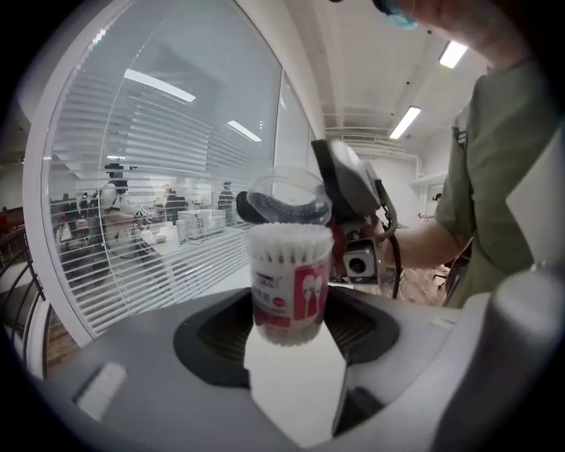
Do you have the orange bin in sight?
no
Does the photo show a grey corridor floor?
no
